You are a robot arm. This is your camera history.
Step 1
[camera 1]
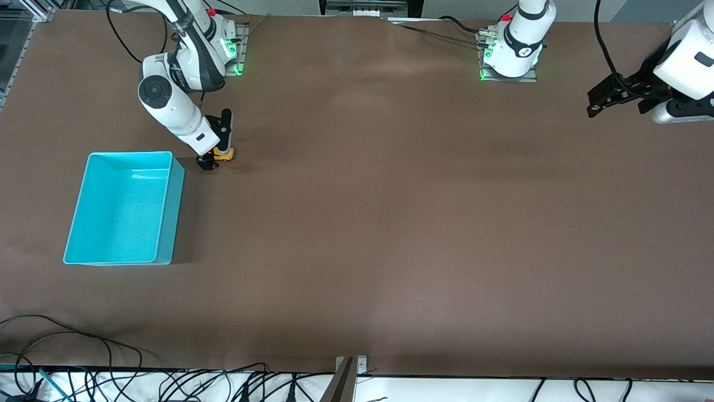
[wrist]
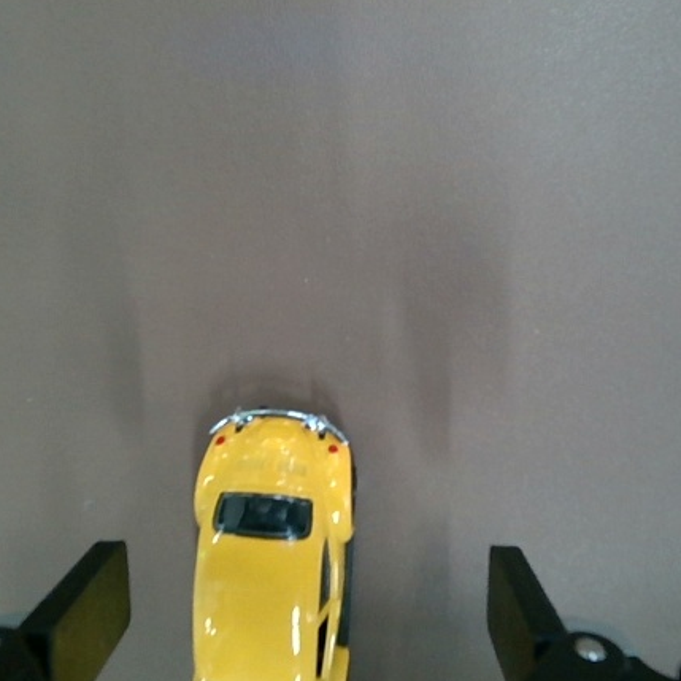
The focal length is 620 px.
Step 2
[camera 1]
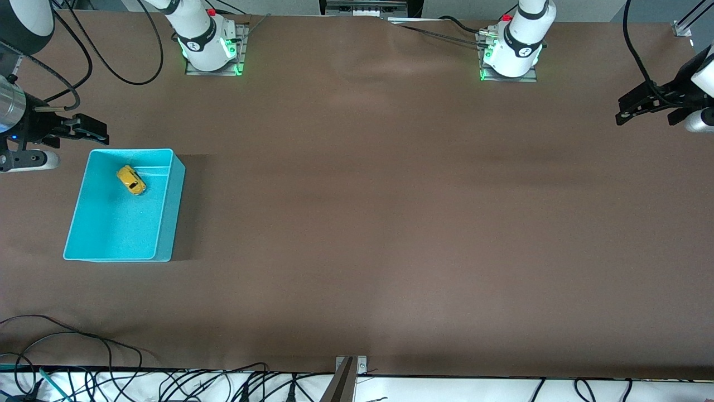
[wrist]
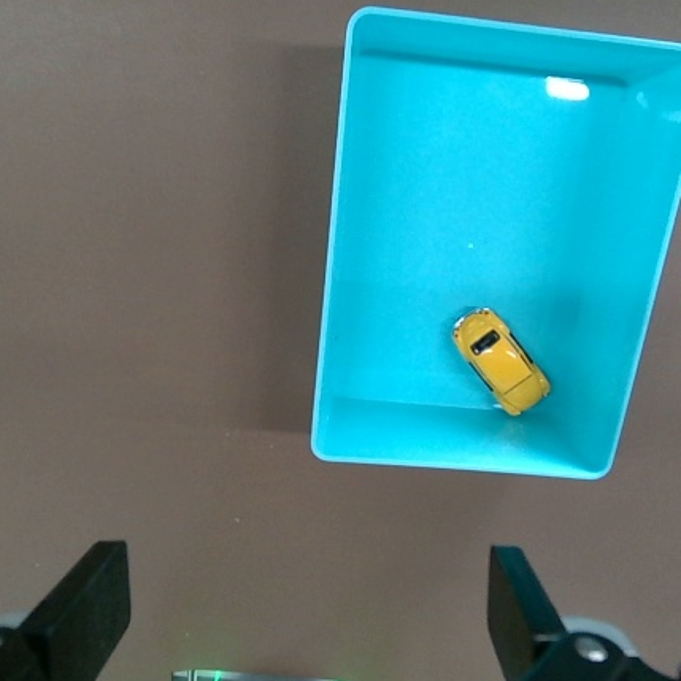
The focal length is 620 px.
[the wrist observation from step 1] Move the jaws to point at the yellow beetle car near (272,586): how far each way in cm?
Left 1.0 cm and down 0.3 cm

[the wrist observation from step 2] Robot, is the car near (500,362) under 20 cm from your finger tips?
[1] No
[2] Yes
[1]

